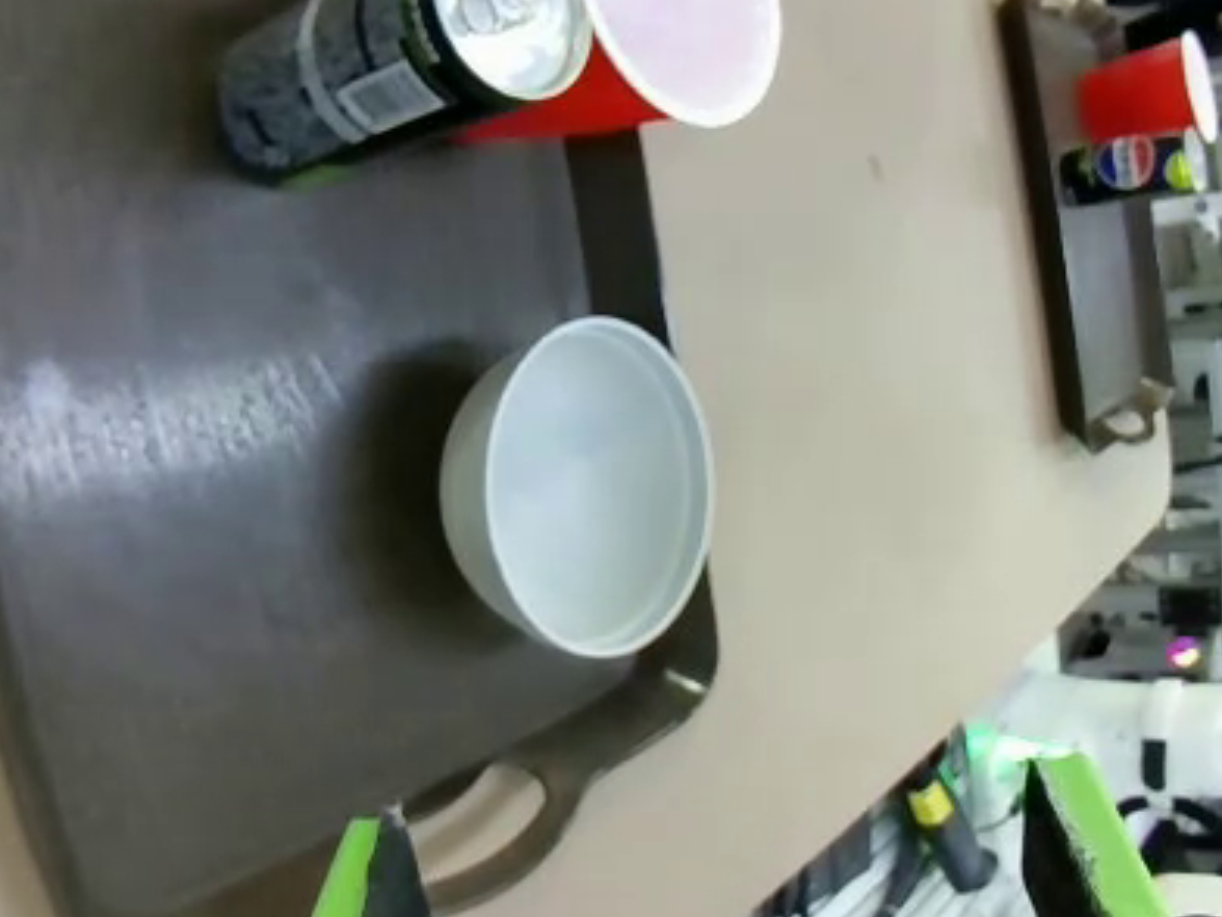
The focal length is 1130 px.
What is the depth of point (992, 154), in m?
0.817
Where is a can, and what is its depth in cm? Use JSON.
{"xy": [456, 32], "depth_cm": 25.8}
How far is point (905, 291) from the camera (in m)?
0.689
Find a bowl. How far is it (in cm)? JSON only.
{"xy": [575, 478], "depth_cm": 42.8}
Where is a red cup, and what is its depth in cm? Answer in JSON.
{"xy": [1154, 95], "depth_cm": 84.5}
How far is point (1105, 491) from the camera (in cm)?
92.5
